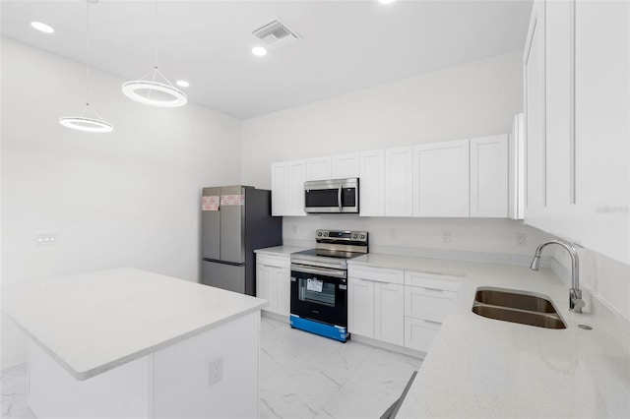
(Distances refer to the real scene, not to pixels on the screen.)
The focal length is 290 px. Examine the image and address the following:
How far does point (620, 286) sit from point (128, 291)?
2596 millimetres

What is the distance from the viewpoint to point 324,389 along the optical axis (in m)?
2.30

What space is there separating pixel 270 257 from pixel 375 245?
1343 millimetres

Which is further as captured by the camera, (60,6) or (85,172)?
(85,172)

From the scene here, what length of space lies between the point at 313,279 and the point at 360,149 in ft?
5.69

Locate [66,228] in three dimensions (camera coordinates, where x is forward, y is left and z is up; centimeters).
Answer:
(289, 250, -19)

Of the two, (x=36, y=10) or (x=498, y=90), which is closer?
(x=36, y=10)

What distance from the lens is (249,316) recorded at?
5.50 ft

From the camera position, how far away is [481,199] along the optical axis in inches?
103

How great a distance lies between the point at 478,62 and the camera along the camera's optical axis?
294 centimetres

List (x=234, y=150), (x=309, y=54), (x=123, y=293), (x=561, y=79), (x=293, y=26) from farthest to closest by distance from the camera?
(x=234, y=150) → (x=309, y=54) → (x=293, y=26) → (x=123, y=293) → (x=561, y=79)

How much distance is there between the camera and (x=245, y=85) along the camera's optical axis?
11.6ft

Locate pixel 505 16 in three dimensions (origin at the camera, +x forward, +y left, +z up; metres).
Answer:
(2.26, -1.50, 1.52)

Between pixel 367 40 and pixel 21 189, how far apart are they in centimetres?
342

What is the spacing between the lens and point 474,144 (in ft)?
8.70

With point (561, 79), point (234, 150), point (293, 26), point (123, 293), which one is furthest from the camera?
point (234, 150)

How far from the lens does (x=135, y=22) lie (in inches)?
92.3

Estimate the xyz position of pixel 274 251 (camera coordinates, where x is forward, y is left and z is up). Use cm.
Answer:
(373, 53, -54)

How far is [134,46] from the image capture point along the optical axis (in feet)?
8.85

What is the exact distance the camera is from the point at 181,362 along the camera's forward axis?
1.35 metres

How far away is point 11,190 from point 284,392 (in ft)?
9.71

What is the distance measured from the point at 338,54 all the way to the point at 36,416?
3711 mm
